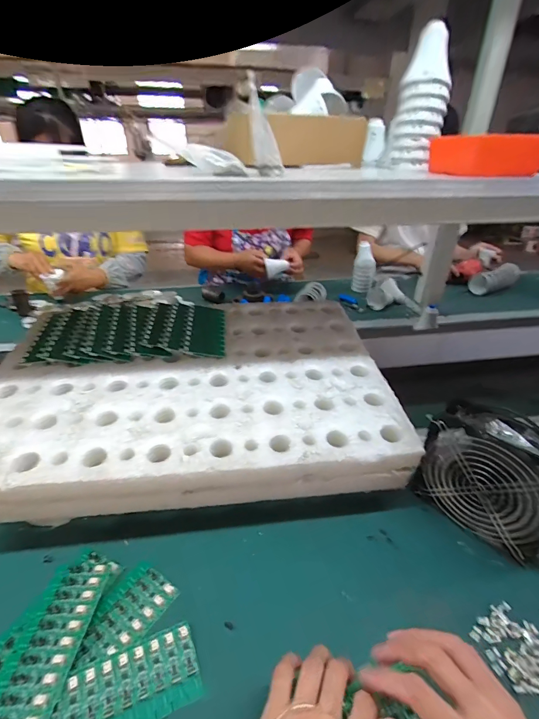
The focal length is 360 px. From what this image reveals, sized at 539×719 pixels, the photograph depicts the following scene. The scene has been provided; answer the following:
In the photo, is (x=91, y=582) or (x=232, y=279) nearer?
(x=91, y=582)

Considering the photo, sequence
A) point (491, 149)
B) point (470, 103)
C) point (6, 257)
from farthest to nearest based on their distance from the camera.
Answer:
point (6, 257) → point (470, 103) → point (491, 149)

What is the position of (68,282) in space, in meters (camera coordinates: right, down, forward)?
(-0.633, -0.241, 1.121)

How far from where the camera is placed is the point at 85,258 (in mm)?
1207

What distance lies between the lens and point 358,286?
4.056 feet

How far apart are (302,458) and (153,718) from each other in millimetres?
258

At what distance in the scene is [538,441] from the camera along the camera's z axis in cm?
40.3

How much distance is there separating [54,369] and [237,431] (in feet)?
0.952

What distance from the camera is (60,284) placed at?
1.109 meters

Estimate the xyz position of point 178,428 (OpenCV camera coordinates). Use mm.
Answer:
(-112, 84, 438)

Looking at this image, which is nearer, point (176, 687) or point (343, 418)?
point (176, 687)

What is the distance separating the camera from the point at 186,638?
1.151ft

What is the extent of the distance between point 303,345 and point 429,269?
605mm

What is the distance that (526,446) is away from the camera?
377 mm

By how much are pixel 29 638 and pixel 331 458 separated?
13.63 inches

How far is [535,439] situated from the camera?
40.4 cm

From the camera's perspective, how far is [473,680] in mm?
253

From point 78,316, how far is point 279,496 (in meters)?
0.432

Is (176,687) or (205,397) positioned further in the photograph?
(205,397)

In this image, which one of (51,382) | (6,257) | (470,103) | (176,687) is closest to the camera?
(176,687)

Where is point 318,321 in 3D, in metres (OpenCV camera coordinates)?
(0.088, -0.068, 0.642)

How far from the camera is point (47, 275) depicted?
1.101 m

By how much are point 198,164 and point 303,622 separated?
55.2 centimetres
